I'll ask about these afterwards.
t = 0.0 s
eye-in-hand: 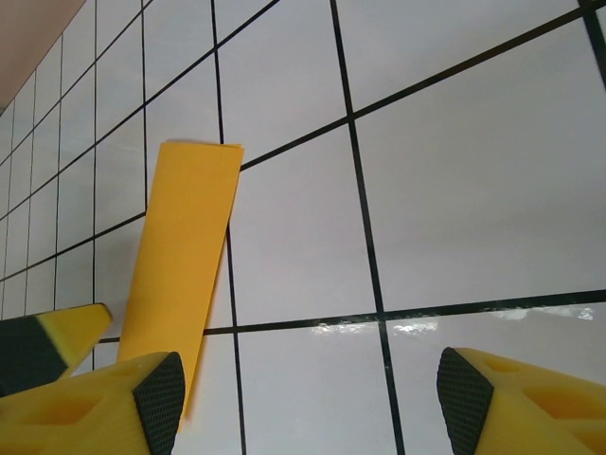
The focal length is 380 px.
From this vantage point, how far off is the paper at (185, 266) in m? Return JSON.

{"result_m": 0.268}

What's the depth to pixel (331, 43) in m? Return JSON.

{"result_m": 0.205}

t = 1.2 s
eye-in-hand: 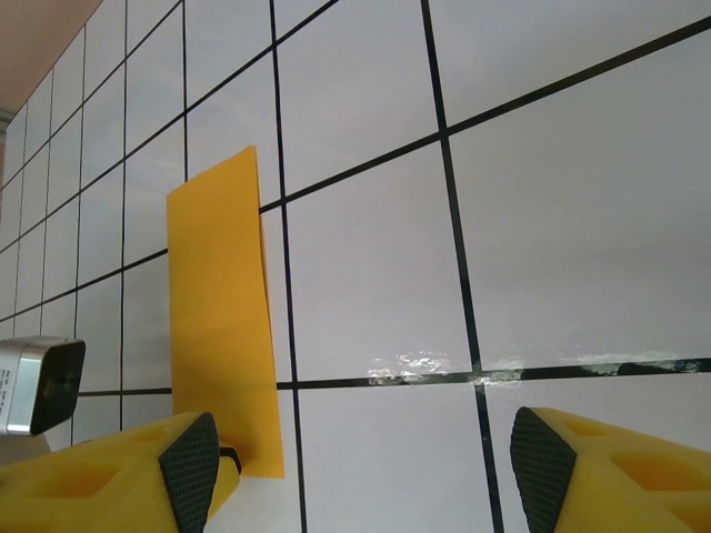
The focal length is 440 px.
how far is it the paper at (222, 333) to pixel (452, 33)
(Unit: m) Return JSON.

{"result_m": 0.203}

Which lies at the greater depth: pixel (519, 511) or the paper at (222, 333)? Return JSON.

{"result": "paper at (222, 333)"}

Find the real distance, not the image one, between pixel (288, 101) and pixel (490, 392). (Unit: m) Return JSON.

{"result_m": 0.189}

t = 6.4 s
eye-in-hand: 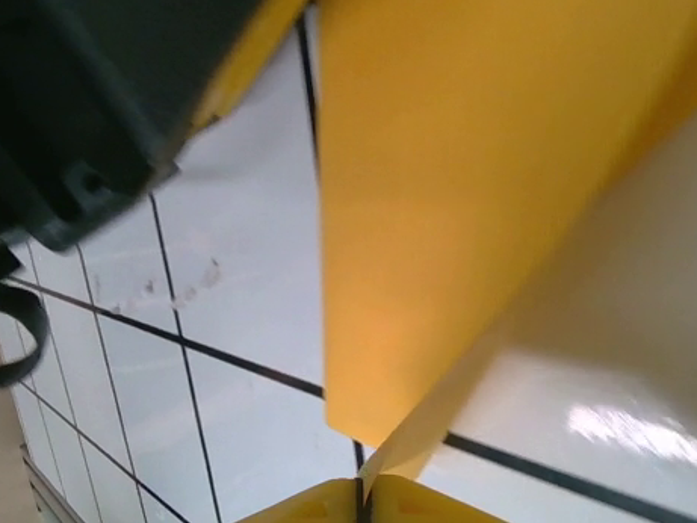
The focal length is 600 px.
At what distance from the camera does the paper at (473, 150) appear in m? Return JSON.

{"result_m": 0.110}

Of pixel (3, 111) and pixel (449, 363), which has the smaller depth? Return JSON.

{"result": "pixel (3, 111)"}

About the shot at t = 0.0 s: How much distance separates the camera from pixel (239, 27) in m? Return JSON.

{"result_m": 0.257}

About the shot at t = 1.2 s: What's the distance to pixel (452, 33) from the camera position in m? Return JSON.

{"result_m": 0.186}

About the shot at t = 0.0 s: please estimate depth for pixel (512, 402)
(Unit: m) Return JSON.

{"result_m": 0.063}

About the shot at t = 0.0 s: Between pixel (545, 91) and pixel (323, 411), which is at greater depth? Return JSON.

{"result": "pixel (323, 411)"}

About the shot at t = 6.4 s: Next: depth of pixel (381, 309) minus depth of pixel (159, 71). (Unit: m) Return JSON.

{"result_m": 0.061}

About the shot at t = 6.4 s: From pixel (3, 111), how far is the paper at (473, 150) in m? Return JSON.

{"result_m": 0.075}

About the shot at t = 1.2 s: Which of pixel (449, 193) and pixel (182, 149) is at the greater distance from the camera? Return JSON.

{"result": "pixel (182, 149)"}

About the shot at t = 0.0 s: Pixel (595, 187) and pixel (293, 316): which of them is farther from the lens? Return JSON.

{"result": "pixel (293, 316)"}

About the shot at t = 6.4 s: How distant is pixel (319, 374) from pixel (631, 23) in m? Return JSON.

{"result_m": 0.115}

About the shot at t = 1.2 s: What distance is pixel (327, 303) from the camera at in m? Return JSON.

{"result_m": 0.217}

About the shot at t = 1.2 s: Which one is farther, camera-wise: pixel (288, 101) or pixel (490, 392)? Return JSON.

{"result": "pixel (288, 101)"}

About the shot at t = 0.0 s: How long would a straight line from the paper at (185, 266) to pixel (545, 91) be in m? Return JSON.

{"result_m": 0.232}

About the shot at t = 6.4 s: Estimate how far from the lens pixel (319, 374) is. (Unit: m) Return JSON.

{"result_m": 0.167}

